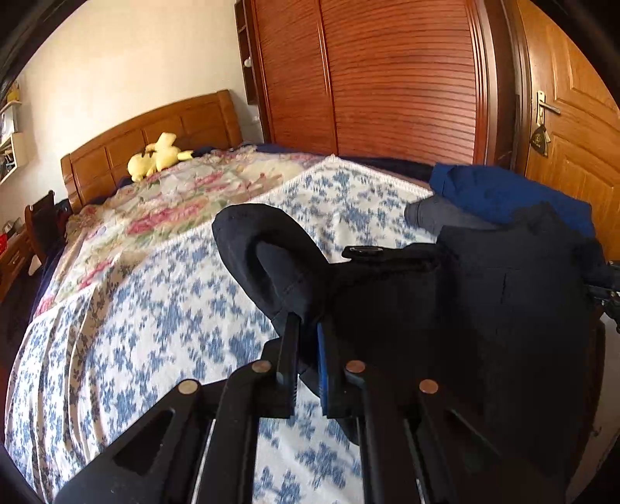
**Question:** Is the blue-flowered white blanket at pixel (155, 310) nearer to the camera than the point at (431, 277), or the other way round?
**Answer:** The point at (431, 277).

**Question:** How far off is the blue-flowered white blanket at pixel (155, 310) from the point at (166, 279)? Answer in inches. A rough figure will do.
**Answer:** 4 inches.

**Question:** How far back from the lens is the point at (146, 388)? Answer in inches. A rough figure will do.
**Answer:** 10 inches.

